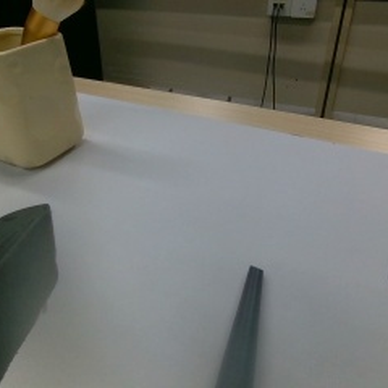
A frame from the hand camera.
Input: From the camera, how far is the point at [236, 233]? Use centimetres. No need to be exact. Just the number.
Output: 25
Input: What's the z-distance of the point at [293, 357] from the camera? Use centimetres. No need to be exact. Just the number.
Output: 18
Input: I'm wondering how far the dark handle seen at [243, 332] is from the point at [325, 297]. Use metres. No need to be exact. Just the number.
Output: 0.06
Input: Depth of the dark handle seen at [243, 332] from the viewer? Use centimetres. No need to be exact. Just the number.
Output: 18
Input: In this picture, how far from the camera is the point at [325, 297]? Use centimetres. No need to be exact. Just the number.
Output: 21
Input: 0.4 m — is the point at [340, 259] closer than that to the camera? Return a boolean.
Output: true
